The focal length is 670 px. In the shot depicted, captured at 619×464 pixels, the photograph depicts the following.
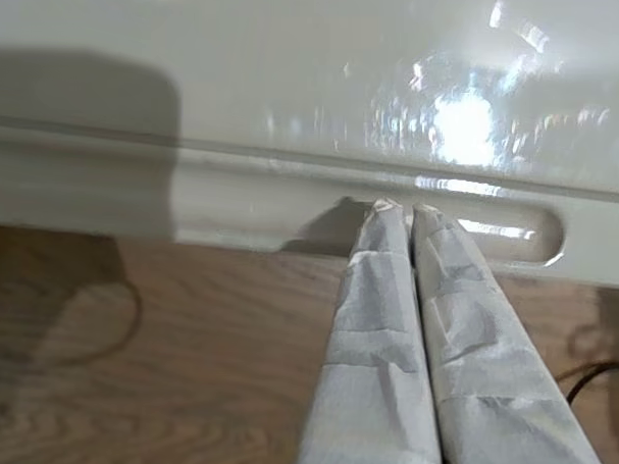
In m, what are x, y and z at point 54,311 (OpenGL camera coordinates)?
(-0.273, -0.086, -0.722)

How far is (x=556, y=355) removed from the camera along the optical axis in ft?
2.536

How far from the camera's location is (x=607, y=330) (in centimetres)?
77.7

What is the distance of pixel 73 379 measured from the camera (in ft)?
2.397

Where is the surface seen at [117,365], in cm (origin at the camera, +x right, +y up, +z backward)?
(-21.0, -14.7, -73.3)

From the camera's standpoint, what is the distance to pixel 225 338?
74.1 cm

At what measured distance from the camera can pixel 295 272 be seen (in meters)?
0.738

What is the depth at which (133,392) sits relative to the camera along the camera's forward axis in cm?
73.7

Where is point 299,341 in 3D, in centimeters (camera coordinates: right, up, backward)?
(-1.1, -12.4, -74.7)

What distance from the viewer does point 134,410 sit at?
0.739 metres

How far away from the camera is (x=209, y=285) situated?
73.4 centimetres

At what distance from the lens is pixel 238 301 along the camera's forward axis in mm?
738
